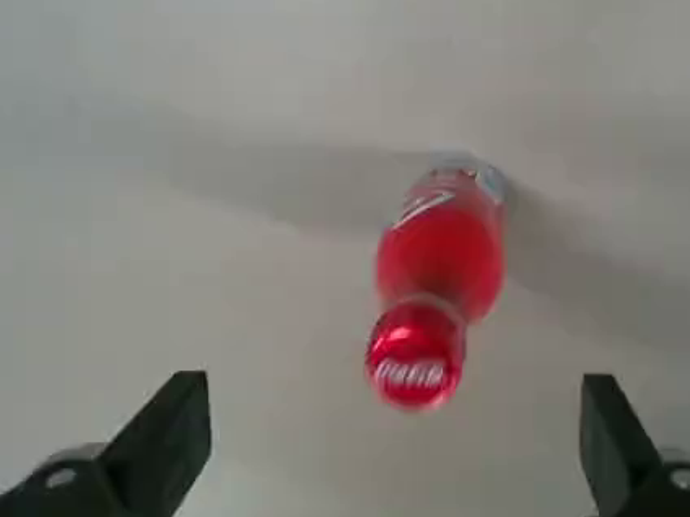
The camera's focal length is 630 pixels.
(1) How wide is the red cap, so I know how far to open the claw, in cm? Return JSON.
Solution: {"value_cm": 2.9}
(2) Farther one, the red cap or the small slim red bottle? Return JSON.
Solution: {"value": "small slim red bottle"}
